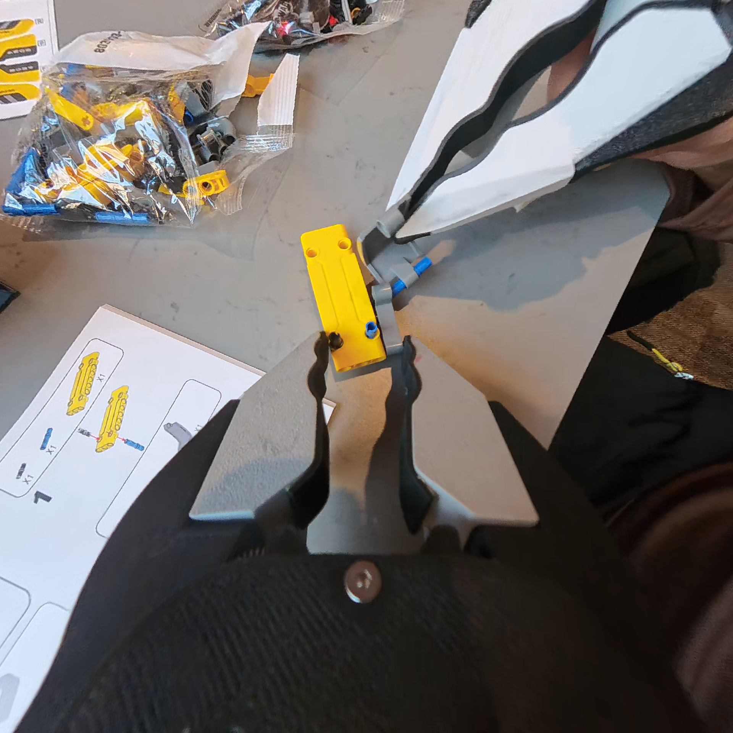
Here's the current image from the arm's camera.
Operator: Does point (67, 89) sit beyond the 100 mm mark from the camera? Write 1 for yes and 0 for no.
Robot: 1
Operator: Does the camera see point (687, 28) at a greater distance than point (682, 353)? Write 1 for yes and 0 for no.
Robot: 0
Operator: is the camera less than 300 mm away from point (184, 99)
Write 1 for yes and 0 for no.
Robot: 1
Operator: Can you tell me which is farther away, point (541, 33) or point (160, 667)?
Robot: The farther one is point (541, 33).
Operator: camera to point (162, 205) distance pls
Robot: Estimated at 151 mm.
